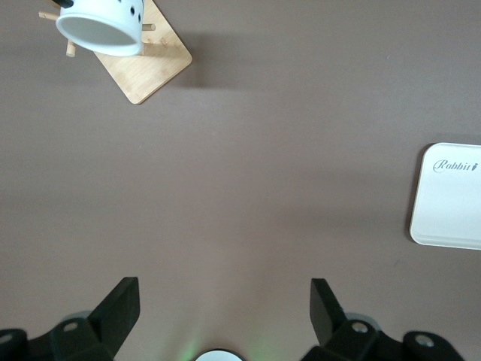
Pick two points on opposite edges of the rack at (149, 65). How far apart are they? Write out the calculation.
Physical size ~ 15.8 cm
Edges: (112, 76), (172, 28)
Size in pixels = sqrt((172 - 112)**2 + (76 - 28)**2) = 77 px
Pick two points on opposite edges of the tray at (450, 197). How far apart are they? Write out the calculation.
Physical size ~ 22.5 cm
Edges: (444, 143), (444, 247)
Size in pixels = 247 - 143 = 104 px
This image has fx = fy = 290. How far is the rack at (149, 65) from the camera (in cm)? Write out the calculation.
Depth = focal length * physical size / size in pixels = 290 * 15.8 / 77 = 59.5 cm
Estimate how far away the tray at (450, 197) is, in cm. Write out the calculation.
Depth = focal length * physical size / size in pixels = 290 * 22.5 / 104 = 62.7 cm
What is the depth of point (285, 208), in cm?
64.3
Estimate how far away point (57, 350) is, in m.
0.09
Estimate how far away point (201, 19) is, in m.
0.58
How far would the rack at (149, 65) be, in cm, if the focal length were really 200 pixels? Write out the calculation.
Depth = focal length * physical size / size in pixels = 200 * 15.8 / 77 = 41.0 cm
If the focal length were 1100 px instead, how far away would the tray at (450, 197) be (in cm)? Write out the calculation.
Depth = focal length * physical size / size in pixels = 1100 * 22.5 / 104 = 238.0 cm
